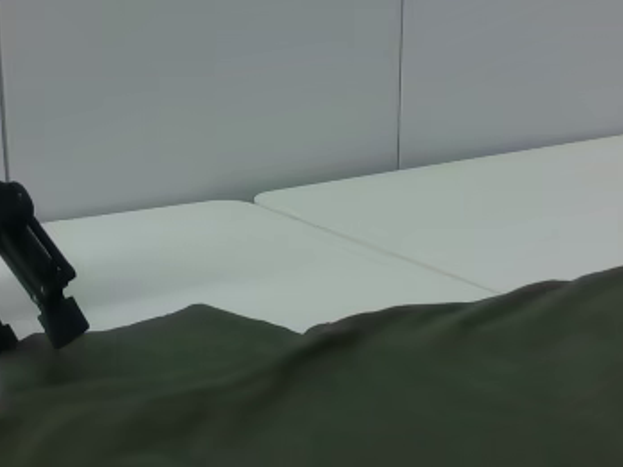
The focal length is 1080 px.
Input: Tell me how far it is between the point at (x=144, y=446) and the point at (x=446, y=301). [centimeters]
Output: About 27.3 cm, straight-line.
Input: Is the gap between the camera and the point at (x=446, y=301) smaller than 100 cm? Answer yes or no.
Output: Yes
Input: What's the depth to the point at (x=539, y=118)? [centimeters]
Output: Somewhere near 116.5 cm.
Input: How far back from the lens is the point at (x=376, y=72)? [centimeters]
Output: Looks like 103.8 cm.
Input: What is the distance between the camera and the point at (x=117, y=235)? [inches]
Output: About 33.0 in.
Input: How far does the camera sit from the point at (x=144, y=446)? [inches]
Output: I'd say 18.1 in.
